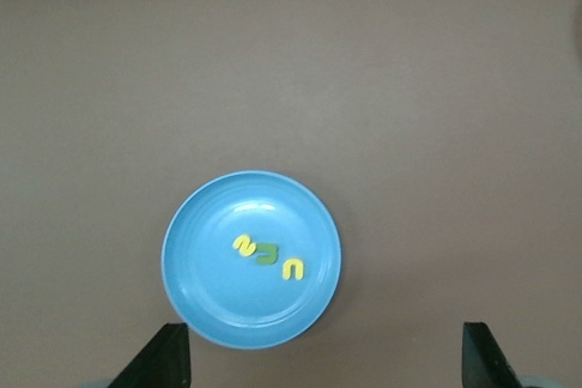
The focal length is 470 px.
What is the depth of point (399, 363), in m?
0.549
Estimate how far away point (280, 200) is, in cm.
54.0
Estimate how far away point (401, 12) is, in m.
0.569
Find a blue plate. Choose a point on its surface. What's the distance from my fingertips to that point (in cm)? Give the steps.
Where the fingertips would meet: pixel (327, 332), depth ≈ 16.4 cm
Blue plate: pixel (250, 253), depth ≈ 53.2 cm
Ahead = object depth - fingertip depth = 53.2 - 16.4 = 36.8 cm
Right of the fingertips ≈ -11.1 cm
Down from the fingertips ≈ 4.8 cm
Total distance = √(ahead² + right² + down²) = √(36.8² + (-11.1)² + 4.8²) = 38.7 cm
